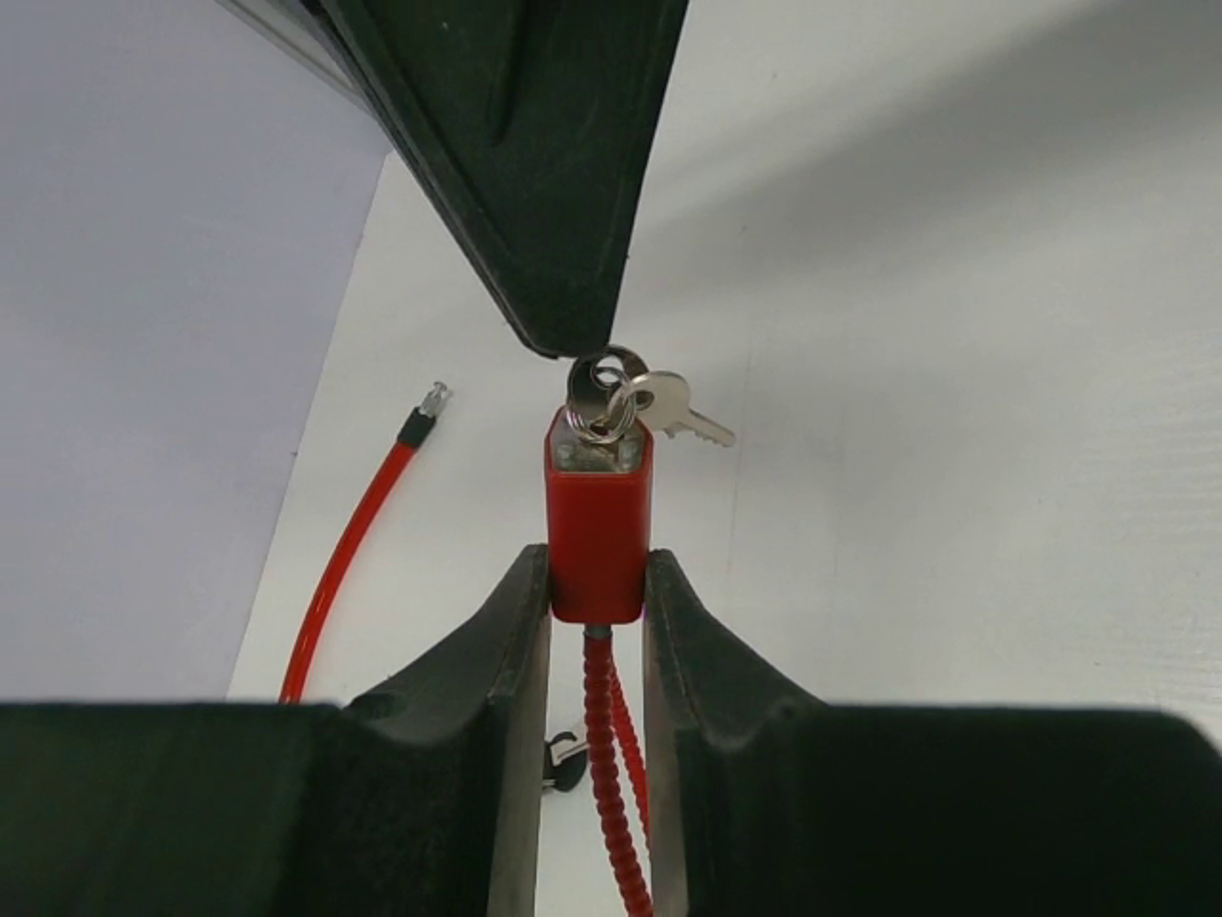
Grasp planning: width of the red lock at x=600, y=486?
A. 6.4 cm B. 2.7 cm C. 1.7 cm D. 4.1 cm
C. 1.7 cm
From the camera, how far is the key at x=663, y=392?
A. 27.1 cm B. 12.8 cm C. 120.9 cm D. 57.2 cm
B. 12.8 cm
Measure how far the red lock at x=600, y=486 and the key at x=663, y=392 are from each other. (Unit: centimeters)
2.0 cm.
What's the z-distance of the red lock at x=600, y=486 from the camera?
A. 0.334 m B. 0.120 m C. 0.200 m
B. 0.120 m
